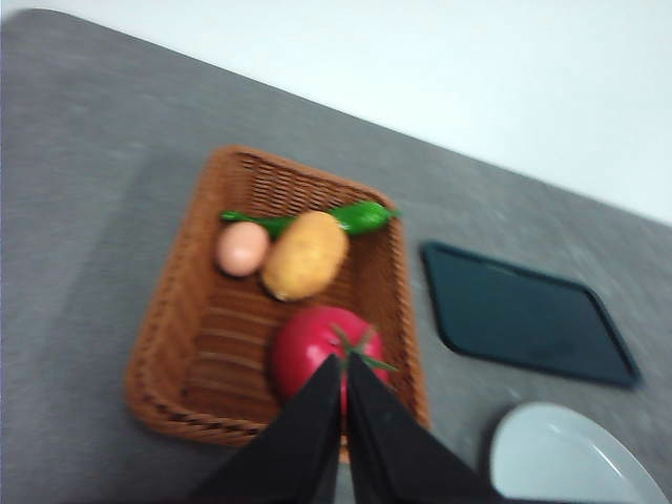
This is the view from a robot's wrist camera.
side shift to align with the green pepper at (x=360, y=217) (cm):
right: 1.5
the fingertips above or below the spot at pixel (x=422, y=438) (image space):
above
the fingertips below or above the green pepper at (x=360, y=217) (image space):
below
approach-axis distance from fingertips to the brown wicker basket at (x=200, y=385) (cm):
18.0
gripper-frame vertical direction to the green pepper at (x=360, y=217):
down
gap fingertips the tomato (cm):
19.9
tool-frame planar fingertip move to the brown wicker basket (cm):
left: 10.3, down: 13.7
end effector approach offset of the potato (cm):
25.5
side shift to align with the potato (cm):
left: 3.1
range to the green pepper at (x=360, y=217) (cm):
47.0
